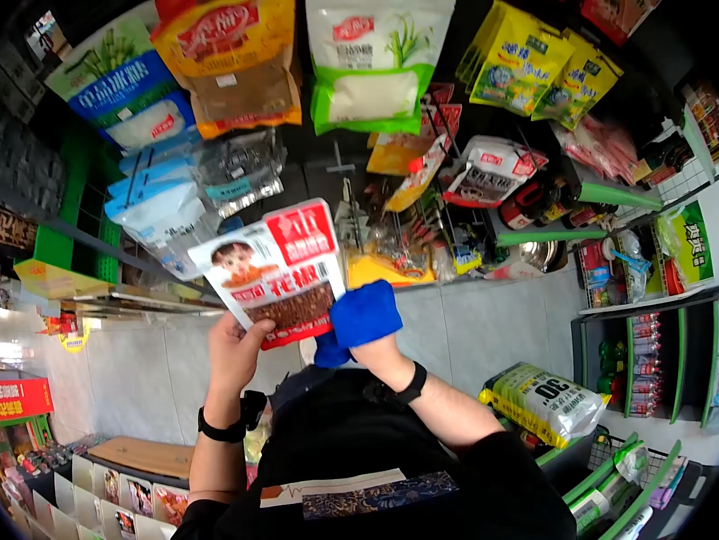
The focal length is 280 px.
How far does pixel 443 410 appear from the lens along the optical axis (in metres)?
0.338

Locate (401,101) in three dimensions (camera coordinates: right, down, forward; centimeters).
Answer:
(5.4, -20.4, 29.0)

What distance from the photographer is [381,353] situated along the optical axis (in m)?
0.340

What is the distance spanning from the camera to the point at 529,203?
2.029ft

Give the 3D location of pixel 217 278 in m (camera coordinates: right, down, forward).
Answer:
(-0.140, 0.009, 0.249)

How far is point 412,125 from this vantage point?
0.337m

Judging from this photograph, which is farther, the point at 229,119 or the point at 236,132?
the point at 236,132

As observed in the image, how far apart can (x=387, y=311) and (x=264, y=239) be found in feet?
0.546

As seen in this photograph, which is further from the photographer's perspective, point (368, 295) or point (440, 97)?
point (440, 97)

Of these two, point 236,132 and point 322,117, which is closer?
point 322,117

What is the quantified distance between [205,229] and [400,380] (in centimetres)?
45.7

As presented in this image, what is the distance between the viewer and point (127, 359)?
100.0 centimetres

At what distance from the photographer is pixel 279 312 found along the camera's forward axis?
295 mm

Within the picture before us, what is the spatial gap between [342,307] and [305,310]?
0.043 m

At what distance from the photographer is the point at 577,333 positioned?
1.339 metres

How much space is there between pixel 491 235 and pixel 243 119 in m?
0.701

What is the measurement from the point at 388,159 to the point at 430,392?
0.471 m

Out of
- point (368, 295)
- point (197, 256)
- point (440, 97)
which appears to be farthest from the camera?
point (440, 97)

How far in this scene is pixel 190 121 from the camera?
279mm

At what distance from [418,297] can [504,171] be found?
970 millimetres

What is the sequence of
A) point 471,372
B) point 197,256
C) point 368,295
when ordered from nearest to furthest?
point 197,256 < point 368,295 < point 471,372

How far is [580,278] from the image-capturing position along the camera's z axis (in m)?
1.442

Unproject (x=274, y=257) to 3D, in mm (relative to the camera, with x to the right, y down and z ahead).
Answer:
(-81, -12, 258)
